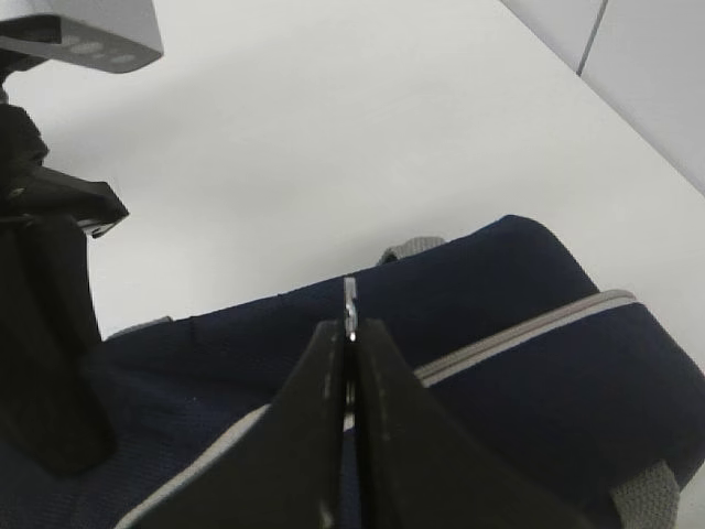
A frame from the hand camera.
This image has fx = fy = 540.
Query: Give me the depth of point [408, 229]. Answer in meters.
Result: Roughly 0.444 m.
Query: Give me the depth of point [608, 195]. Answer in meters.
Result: Roughly 0.444 m.
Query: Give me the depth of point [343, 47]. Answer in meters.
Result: Roughly 0.574 m.
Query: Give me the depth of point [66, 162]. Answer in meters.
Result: Roughly 0.519 m.
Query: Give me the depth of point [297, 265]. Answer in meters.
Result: Roughly 0.436 m.
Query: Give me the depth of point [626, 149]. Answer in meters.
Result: Roughly 0.467 m.
